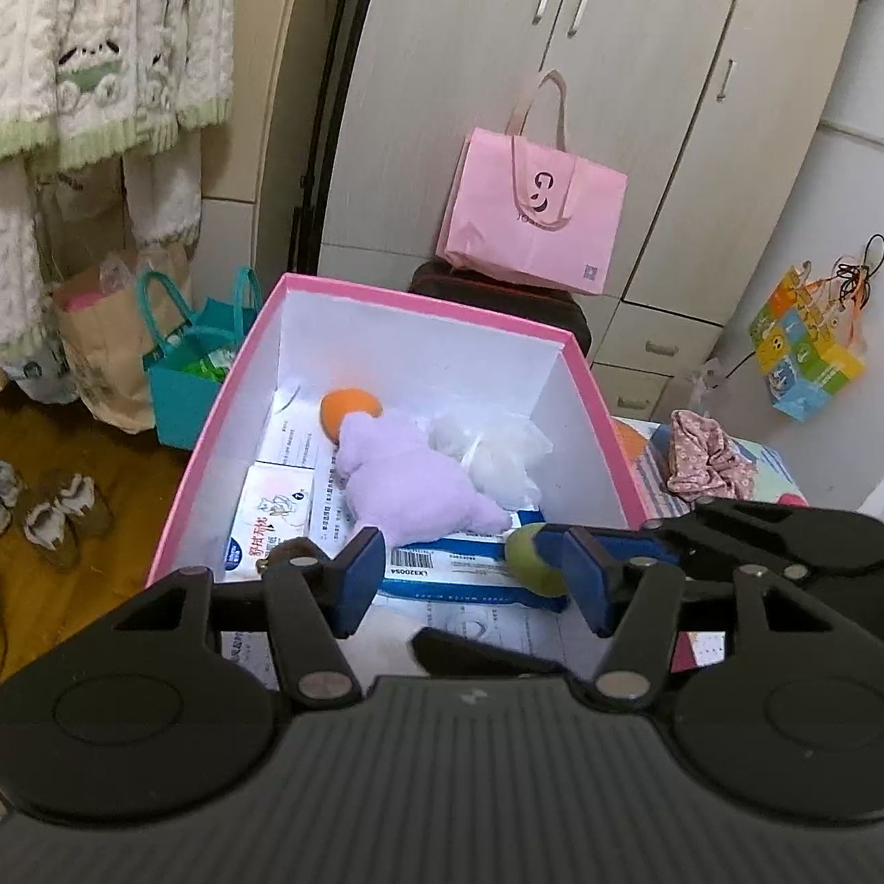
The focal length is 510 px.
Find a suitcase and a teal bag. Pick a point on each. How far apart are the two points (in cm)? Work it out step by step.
Suitcase: pixel (436, 281), depth ≈ 93.1 cm
Teal bag: pixel (183, 397), depth ≈ 81.9 cm
Offset in the image plane ≈ 50.8 cm
Depth offset = 93.1 − 81.9 = 11.2 cm
Straight-line distance = √(offset in the image plane² + depth offset²) = √(50.8² + 11.2²) = 52.0 cm
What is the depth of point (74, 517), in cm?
83.6
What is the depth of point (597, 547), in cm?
13.3
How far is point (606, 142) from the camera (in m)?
0.908
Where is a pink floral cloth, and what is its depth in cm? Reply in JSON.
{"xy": [704, 458], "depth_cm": 41.3}
